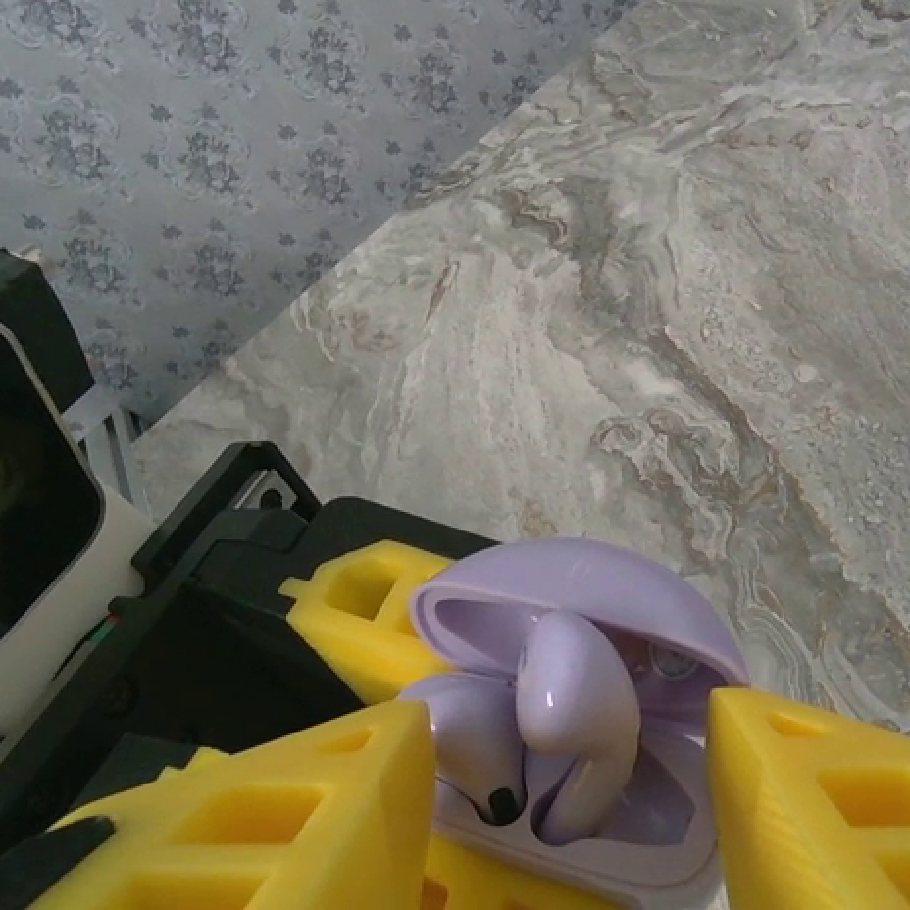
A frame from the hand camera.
Question: Sorting detections by x ascending, would the case located at <656, 852> come before or after an object sitting exactly at the image centre?
Answer: after

Question: Would cropping away the right half of this picture keep the part of the case located at <656, 852> in view?
Answer: no

